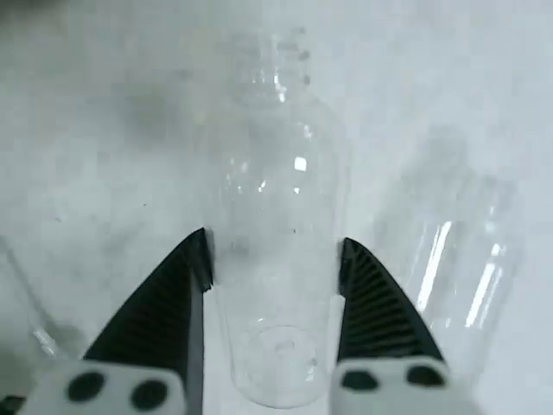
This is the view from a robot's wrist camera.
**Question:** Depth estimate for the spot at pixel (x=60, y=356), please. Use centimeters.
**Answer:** 18.6 cm

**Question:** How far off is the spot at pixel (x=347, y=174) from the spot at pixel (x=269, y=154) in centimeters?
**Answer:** 3.6 cm

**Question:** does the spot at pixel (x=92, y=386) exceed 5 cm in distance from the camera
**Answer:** Yes

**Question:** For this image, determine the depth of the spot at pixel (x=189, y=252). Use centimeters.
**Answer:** 12.5 cm

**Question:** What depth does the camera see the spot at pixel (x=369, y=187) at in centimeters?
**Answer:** 17.0 cm

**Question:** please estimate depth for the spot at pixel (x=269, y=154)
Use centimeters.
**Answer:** 15.5 cm

